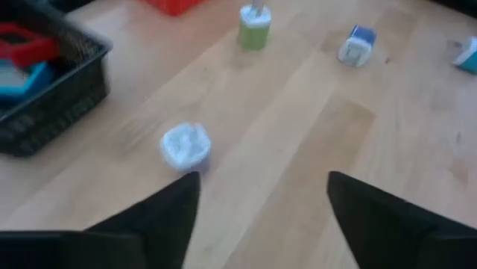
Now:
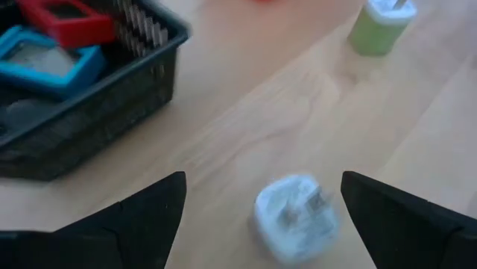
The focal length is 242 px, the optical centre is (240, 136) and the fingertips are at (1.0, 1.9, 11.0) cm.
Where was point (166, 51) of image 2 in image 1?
[95, 60]
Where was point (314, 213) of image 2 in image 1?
[194, 139]
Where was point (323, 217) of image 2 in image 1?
[199, 140]
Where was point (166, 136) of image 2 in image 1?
[106, 120]
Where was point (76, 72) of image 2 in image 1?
[30, 82]
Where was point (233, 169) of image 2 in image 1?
[156, 135]
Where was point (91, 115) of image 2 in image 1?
[48, 107]
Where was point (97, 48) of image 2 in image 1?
[44, 64]
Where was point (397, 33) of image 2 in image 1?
[264, 33]
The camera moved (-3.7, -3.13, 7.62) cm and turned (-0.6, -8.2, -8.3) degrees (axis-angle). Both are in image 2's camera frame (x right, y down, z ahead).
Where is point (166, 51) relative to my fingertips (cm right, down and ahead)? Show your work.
Match in image 1: (95, 60)
Lens distortion: small, but the point shifts too little to triangulate reliably
Depth by eye ~ 11.0 cm
Right of the camera = (x - centre x) * depth / focal length = (166 - 240) * 11.0 / 242 = -3.4 cm
Down from the camera = (y - centre y) * depth / focal length = (51 - 136) * 11.0 / 242 = -3.9 cm
From the fingertips = (right, down, depth) - fingertips = (-3.4, -3.9, 11.0) - (1.0, 1.9, 11.0) = (-4.4, -5.8, 0.0) cm
Between the fingers? no
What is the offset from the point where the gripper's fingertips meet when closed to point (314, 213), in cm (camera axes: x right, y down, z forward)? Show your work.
Match in image 1: (194, 139)
Lens distortion: small
With the camera's turn undone = (194, 139) rotated by (0.6, 8.2, 8.3) degrees = (229, 132)
Disparity in x = 229 - 314 = -85 px
Pixels from centre = 229 - 240 = -11 px
Depth = (focal length * move right - pixels from centre * move ahead) / disparity = (242 * (-3.7) - (-11) * 7.62) / (-85) = (-895.4 - (-83.82)) / (-85) = -811.58 / (-85) = 9.5 cm
Right of the camera = (x - centre x) * depth / focal length = (314 - 240) * 9.5 / 242 = 2.9 cm
Down from the camera = (y - centre y) * depth / focal length = (213 - 136) * 9.5 / 242 = 3.0 cm
From the fingertips = (right, down, depth) - fingertips = (2.9, 3.0, 9.5) - (1.0, 1.9, 11.0) = (1.9, 1.1, -1.5) cm
Between the fingers? yes
